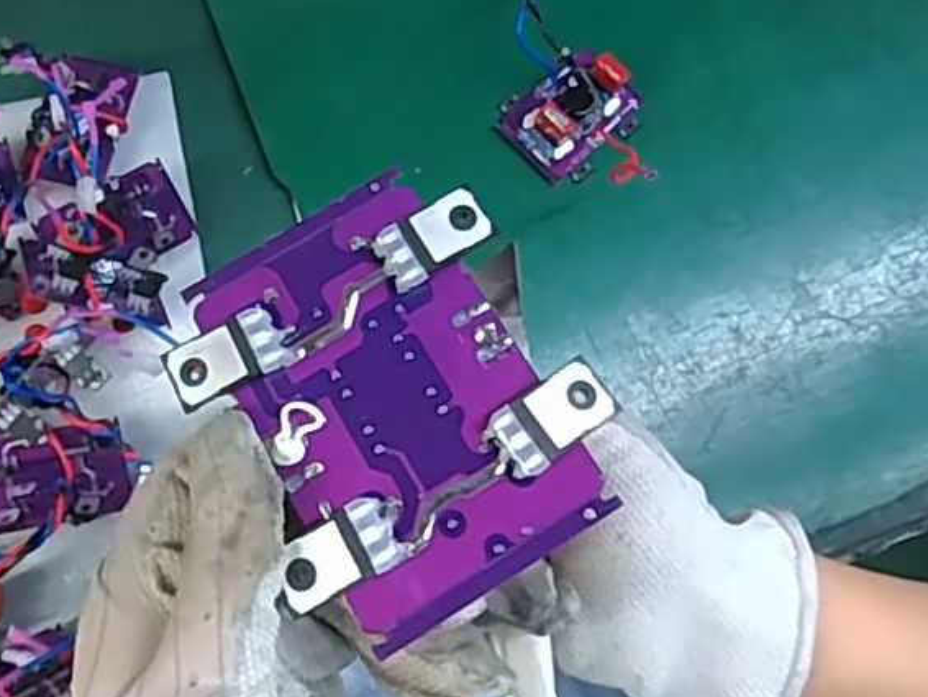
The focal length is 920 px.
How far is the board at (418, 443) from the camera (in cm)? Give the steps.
Edge pixels: (290, 228), (499, 588)
Real span: about 9.8 cm
Span in pixels = sqrt((499 - 290)^2 + (588 - 228)^2) = 416 px
Depth = focal length * real span / span in pixels = 920 * 9.8 / 416 = 21.7 cm
